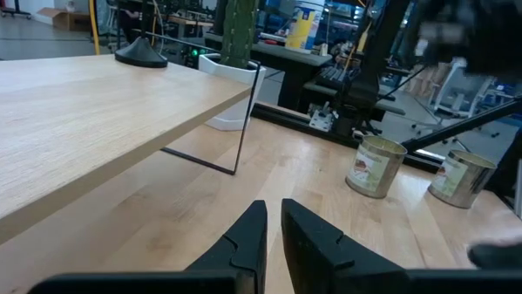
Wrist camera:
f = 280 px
From the fingertips, how far forward (along the gripper axis) is the printed label located at <368, 169>?
0.349 m
Does the printed label located at <368, 169> appear on the left or right relative to the tool tip?
right
